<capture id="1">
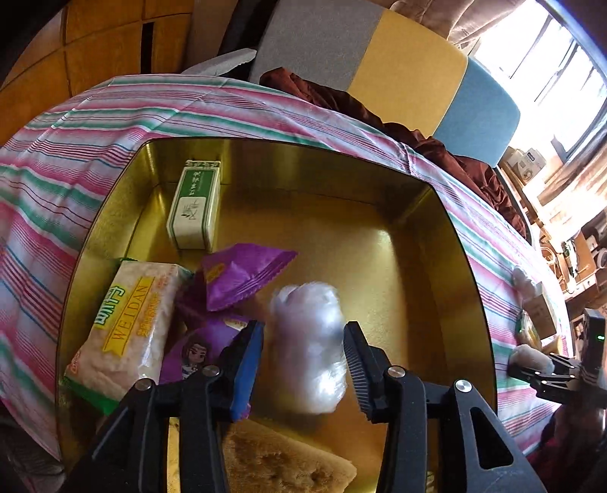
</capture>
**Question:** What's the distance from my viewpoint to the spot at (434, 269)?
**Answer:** Approx. 198 millimeters

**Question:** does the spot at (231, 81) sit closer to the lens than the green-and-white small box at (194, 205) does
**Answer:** No

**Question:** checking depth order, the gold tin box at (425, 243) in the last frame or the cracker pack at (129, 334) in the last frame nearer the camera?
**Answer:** The cracker pack

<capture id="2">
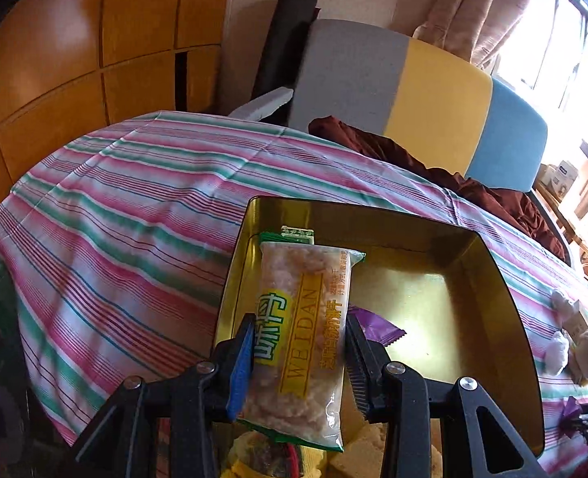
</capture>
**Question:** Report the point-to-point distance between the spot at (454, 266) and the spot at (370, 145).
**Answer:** Approx. 353 millimeters

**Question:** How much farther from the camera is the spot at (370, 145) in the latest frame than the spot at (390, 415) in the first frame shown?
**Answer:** 461 millimeters

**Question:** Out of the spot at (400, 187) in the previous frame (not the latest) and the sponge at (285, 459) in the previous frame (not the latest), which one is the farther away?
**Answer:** The spot at (400, 187) in the previous frame (not the latest)

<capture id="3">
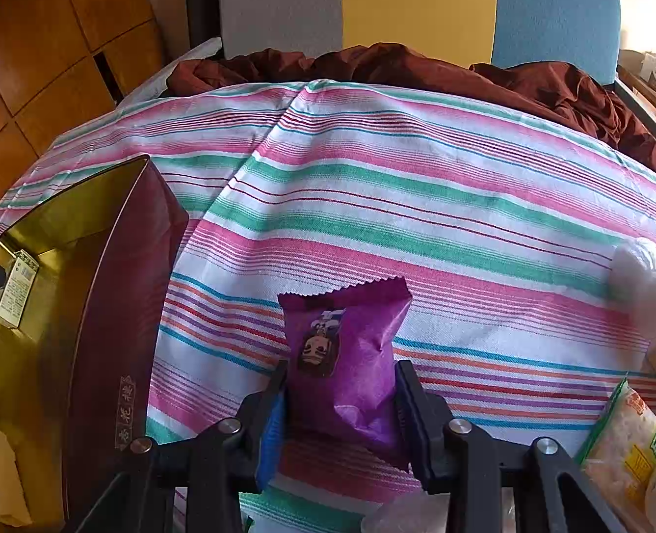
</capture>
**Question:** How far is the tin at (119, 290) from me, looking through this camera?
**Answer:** Approx. 113 millimeters

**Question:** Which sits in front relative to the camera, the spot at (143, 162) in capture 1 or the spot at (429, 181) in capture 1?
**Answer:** The spot at (143, 162) in capture 1

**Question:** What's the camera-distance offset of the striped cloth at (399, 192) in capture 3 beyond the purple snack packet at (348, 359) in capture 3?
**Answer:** Approx. 87 millimeters

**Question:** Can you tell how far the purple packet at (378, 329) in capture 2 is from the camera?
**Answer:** Approx. 156 millimeters

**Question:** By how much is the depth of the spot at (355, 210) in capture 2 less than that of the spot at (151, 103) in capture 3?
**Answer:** 93 millimeters

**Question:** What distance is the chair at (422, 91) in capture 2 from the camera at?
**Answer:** Approx. 709 millimeters

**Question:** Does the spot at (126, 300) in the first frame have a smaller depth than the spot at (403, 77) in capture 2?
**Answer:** Yes

